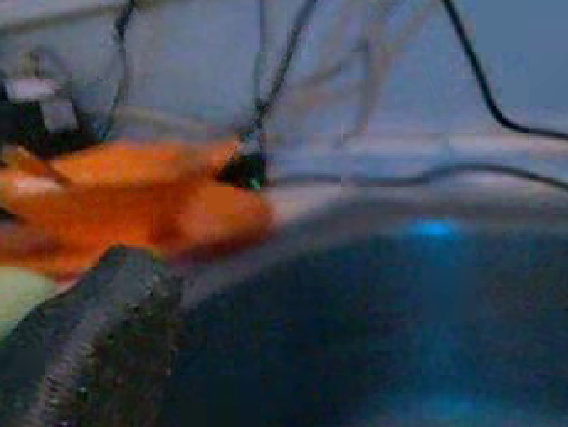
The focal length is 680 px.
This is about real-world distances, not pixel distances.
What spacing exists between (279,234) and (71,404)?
0.44 metres

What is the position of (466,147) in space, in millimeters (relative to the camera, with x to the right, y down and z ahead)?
(152, -56, 555)

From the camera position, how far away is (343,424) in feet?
1.59

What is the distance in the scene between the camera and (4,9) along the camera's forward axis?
90.3 cm

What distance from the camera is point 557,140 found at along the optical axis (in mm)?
492

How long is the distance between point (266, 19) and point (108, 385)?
0.59 metres

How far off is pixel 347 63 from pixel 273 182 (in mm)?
138

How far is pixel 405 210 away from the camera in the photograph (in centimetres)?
51.3

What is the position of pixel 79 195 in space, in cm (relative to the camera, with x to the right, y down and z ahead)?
(-13.1, -1.1, 46.1)

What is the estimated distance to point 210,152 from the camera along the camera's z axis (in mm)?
566

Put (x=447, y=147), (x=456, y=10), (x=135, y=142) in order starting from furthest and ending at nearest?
(x=135, y=142), (x=447, y=147), (x=456, y=10)

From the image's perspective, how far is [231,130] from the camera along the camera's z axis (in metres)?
0.70

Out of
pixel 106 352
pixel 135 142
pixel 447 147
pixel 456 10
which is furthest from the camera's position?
pixel 135 142

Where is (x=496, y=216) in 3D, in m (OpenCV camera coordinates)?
(0.150, 0.002, 0.466)

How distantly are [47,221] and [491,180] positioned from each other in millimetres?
332

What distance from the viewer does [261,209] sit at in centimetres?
53.0

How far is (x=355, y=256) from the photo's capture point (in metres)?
0.48

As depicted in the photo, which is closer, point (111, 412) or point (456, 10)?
point (111, 412)

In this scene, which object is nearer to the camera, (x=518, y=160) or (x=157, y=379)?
(x=157, y=379)

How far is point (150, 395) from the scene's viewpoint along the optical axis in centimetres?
8.7

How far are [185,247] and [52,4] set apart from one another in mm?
494

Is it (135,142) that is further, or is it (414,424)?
(135,142)

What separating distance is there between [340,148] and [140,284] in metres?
0.56
